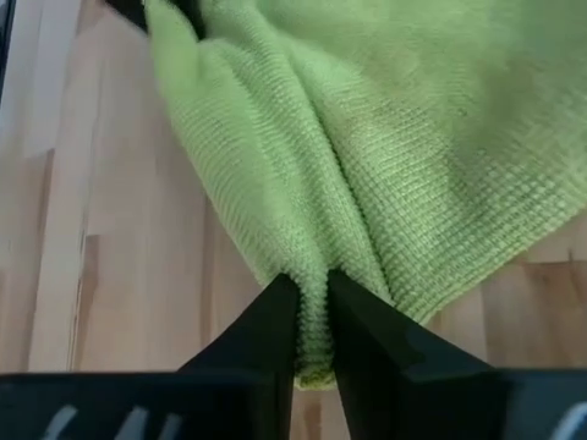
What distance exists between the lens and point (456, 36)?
0.368 ft

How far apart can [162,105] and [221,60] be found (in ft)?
0.15

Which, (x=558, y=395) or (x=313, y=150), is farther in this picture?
(x=313, y=150)

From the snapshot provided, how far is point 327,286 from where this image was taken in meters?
0.10

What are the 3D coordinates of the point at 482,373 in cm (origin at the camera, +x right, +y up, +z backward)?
(1.9, -1.5, -4.0)

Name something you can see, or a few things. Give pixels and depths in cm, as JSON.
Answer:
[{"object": "green towel", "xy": [311, 287], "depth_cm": 10.1}]

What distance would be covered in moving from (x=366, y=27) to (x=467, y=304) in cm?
8.8

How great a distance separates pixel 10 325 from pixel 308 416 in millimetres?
191

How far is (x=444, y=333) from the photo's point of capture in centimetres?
10.1

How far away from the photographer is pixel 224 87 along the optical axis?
0.447 feet

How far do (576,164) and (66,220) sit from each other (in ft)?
0.70

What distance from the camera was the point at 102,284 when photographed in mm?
177

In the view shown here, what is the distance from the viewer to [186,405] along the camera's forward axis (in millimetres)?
35

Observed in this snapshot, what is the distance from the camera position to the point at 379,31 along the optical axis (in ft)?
0.41

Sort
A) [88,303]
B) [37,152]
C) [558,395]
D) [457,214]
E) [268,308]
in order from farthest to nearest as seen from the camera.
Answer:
[37,152] > [88,303] > [457,214] > [268,308] > [558,395]

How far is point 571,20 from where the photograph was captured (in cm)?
9.8

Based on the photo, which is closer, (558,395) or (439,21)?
(558,395)

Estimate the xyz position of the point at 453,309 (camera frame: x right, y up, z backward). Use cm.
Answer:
(4.0, -2.3, -10.1)
